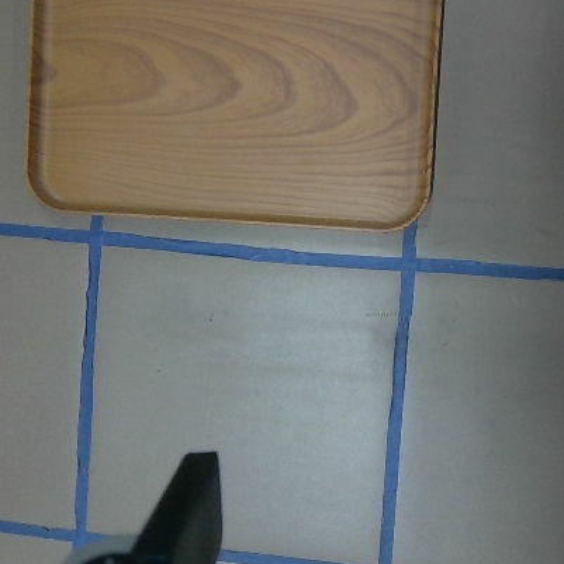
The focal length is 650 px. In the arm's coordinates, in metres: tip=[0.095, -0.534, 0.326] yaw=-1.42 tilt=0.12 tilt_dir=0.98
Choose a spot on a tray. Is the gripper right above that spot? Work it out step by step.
Tray: at (234, 71)
Where the gripper would land: (419, 297)
Gap right in the image ~ -0.137 m
Gap up in the image ~ 0.171 m
Image right, in the arm's axes = (cos(yaw), sin(yaw)) = (cos(-1.42), sin(-1.42)) = (0.150, -0.989)
Image up, in the arm's axes = (-sin(yaw), cos(yaw)) = (0.989, 0.150)
Move = gap right * image right + gap up * image up = -0.137 * (0.150, -0.989) + 0.171 * (0.989, 0.150) = (0.149, 0.161) m
Target = tip + move = (0.095, -0.534) + (0.149, 0.161) = (0.244, -0.373) m
Distance to move = sqrt(0.149**2 + 0.161**2) = 0.219 m
Lined up (within 0.02 m)? 0.219 >= 0.02, so no
